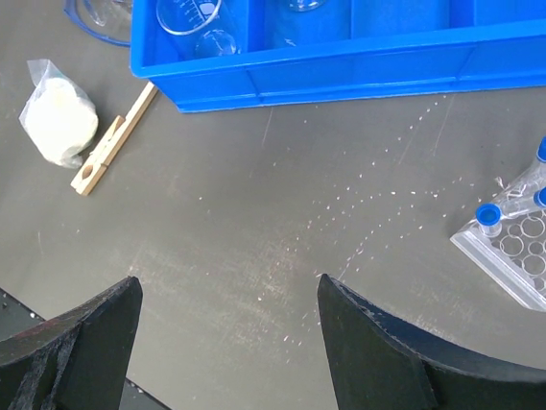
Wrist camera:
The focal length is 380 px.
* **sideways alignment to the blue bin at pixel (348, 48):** right: 79 mm
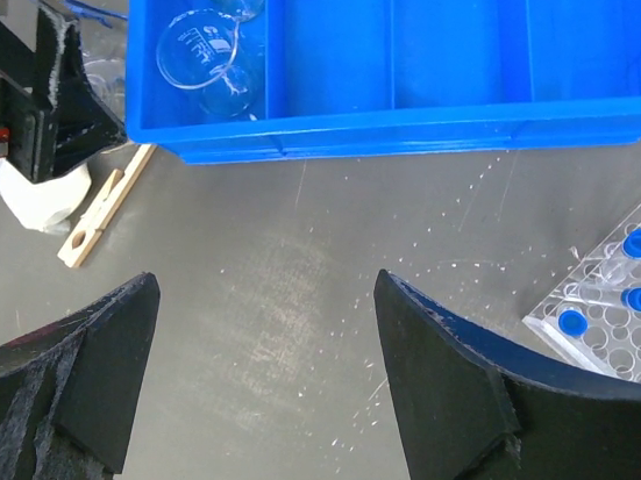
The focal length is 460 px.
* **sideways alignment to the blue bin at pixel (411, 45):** right: 107 mm
